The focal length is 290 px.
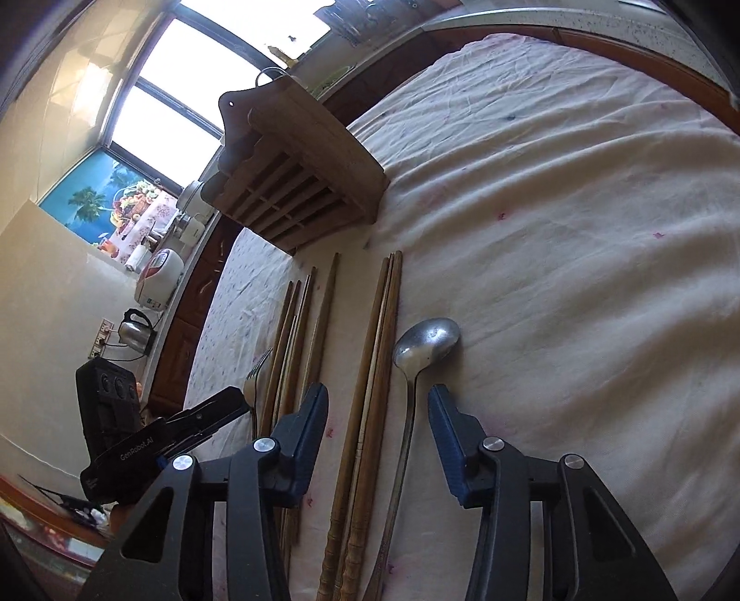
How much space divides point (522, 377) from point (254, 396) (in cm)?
20.3

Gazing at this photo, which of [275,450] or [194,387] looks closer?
[275,450]

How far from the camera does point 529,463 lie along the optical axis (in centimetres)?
7.2

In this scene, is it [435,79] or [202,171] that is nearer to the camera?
[435,79]

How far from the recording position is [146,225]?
1.559 m

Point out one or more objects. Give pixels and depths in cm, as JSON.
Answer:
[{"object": "metal spoon", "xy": [423, 345], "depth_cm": 13.2}, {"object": "kettle", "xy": [134, 331], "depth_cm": 105.5}, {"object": "rice cooker", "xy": [160, 278], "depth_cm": 106.3}]

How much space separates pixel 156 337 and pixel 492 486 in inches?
60.88

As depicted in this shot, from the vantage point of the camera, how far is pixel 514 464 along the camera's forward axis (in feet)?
0.219

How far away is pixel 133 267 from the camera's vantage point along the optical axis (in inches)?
51.05

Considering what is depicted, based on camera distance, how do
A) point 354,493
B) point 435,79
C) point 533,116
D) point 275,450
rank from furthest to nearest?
point 435,79
point 533,116
point 354,493
point 275,450

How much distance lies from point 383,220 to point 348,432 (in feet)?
0.530

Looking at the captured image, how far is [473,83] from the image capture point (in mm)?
236

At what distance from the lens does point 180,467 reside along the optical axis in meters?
0.062

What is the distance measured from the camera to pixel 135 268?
4.285 ft

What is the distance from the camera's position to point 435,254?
0.165m

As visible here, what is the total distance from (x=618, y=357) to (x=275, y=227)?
298 millimetres

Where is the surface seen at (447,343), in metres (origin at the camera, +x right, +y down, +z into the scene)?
(0.033, 0.012, 0.128)

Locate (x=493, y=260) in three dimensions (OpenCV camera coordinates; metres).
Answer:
(0.060, -0.029, 0.135)
